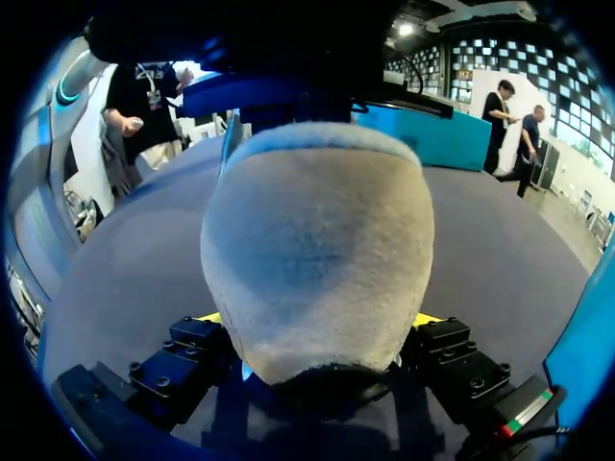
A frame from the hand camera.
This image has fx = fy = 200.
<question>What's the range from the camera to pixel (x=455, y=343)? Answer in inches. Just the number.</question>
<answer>2.4</answer>
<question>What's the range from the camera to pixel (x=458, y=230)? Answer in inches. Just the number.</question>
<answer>7.9</answer>
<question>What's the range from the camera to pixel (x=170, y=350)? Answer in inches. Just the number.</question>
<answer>2.0</answer>
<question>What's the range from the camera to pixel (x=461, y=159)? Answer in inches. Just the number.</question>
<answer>14.7</answer>
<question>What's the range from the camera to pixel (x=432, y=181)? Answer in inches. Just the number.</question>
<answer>12.3</answer>
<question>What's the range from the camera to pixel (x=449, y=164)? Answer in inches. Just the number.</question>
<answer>15.0</answer>
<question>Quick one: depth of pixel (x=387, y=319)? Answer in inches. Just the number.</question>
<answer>2.2</answer>
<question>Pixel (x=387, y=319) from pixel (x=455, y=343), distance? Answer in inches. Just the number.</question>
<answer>1.5</answer>
